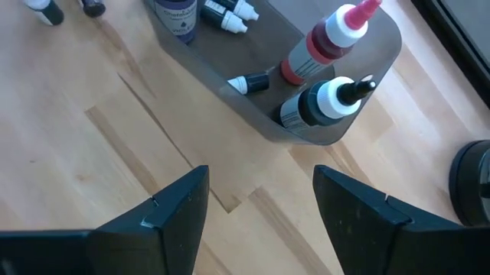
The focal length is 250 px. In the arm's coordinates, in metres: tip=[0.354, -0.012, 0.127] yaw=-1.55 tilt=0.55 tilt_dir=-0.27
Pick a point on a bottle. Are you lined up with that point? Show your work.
Bottle: pixel (327, 43)
Going straight down, the gripper lands at: (229, 178)
Offset right in the image ≈ 0.064 m
Offset up in the image ≈ 0.104 m
Image right, in the arm's axes = (cos(yaw), sin(yaw)) = (cos(-1.55), sin(-1.55)) = (0.021, -1.000)
Image up, in the arm's axes = (-sin(yaw), cos(yaw)) = (1.000, 0.021)
Move = offset right · image right + offset up · image up = 0.064 · (0.021, -1.000) + 0.104 · (1.000, 0.021) = (0.105, -0.062) m
Goal = tip + move = (0.354, -0.012) + (0.105, -0.062) = (0.459, -0.074) m
Distance to move = √(0.105² + (-0.062)²) = 0.122 m
Lined up (within 0.02 m)? 0.122 ≥ 0.02, so no
